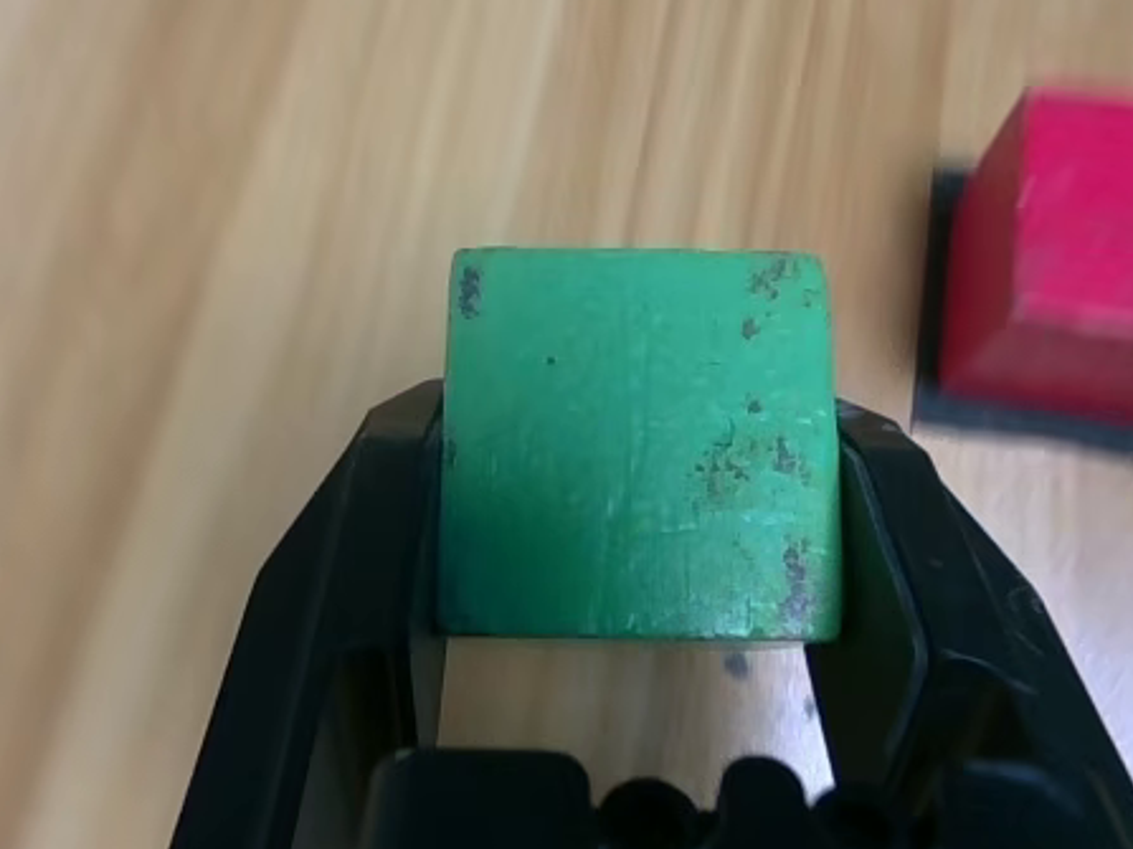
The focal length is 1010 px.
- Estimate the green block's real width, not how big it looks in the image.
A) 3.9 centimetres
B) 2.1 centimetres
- A
